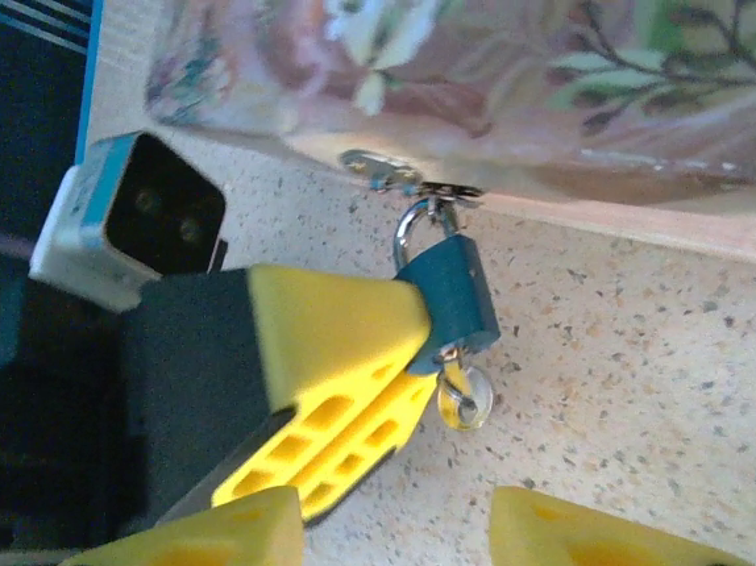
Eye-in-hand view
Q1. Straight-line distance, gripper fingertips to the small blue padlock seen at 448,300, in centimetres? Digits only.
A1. 4.6

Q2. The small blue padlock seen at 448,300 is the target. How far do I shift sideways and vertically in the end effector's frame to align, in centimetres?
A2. 1.2 right / 2.6 up

